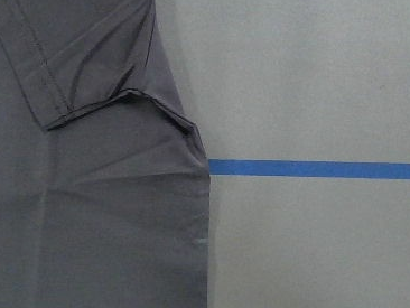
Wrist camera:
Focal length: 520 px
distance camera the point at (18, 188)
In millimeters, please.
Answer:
334 mm
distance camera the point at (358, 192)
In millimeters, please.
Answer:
328 mm
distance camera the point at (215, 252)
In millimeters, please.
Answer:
334 mm
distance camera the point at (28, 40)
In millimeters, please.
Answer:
327 mm
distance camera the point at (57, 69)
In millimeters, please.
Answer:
327 mm
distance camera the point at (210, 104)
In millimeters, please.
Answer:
328 mm
